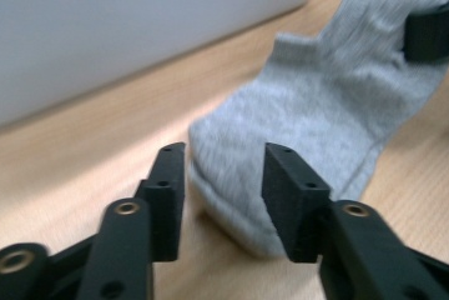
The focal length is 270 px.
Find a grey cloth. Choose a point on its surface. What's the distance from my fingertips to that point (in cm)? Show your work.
Where the fingertips would meet: pixel (221, 168), depth ≈ 11.4 cm
Grey cloth: pixel (333, 95), depth ≈ 14.9 cm
Ahead = object depth − fingertip depth = 14.9 − 11.4 = 3.5 cm
Right of the fingertips ≈ 6.5 cm
Down from the fingertips ≈ -3.8 cm
Distance = √(ahead² + right² + down²) = √(3.5² + 6.5² + (-3.8)²) = 8.3 cm
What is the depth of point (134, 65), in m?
0.159
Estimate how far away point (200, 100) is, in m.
0.163
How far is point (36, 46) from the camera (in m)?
0.117
